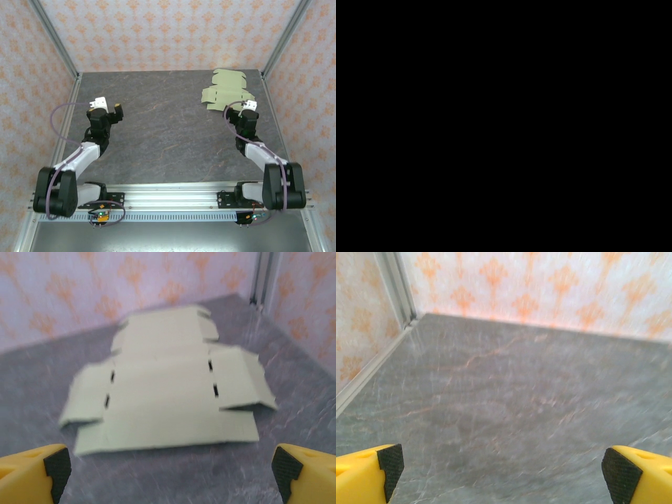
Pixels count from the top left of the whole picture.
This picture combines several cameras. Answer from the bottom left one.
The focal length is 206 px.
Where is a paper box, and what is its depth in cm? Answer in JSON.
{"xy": [163, 399], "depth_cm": 26.8}
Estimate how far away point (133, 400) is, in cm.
27.4
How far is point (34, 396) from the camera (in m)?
0.337
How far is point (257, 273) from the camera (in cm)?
45.2
